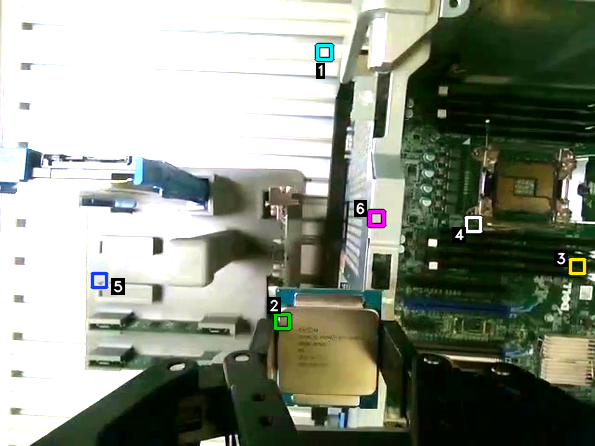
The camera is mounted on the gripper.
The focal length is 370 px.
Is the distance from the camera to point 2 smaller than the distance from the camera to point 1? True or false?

True

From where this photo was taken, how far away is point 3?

0.340 m

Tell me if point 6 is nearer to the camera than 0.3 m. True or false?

True

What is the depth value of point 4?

0.342 m

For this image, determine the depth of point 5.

0.365 m

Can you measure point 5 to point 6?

0.301 m

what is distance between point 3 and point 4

0.105 m

